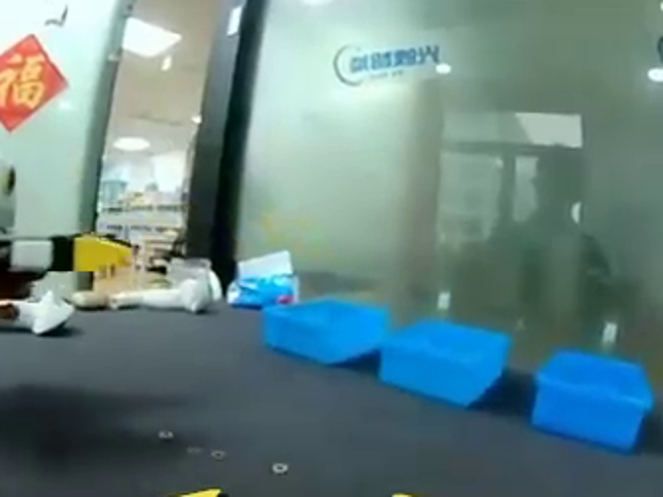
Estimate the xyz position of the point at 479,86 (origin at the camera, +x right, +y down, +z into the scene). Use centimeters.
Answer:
(26.1, -29.1, 67.0)

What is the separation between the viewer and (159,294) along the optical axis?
2.359 ft

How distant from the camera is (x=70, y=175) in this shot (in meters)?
1.52

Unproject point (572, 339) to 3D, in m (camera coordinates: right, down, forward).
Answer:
(0.376, 0.129, 0.562)

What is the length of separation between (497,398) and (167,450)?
1.143ft

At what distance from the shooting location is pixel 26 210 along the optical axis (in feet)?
4.55

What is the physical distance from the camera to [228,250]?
1.03 meters

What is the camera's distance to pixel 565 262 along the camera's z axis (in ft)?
1.90

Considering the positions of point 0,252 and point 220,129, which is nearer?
point 0,252

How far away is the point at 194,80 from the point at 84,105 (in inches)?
25.21

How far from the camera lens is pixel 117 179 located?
1.60 metres

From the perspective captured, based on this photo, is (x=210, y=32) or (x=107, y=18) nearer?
(x=210, y=32)

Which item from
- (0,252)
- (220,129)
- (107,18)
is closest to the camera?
(0,252)

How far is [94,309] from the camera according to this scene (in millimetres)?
627

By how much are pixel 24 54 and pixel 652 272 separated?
2103mm

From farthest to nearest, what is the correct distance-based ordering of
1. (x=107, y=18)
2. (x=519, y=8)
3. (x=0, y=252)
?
(x=107, y=18) > (x=519, y=8) > (x=0, y=252)

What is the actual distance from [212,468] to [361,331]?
32.5 cm

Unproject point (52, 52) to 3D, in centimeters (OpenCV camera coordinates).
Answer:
(-117.2, -89.7, 137.5)

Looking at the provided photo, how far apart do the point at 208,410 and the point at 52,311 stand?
30.5 centimetres

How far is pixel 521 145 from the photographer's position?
62.7 centimetres

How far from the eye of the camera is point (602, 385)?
41.2cm

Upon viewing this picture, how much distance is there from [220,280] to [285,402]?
702 millimetres

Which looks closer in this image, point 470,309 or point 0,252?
point 0,252
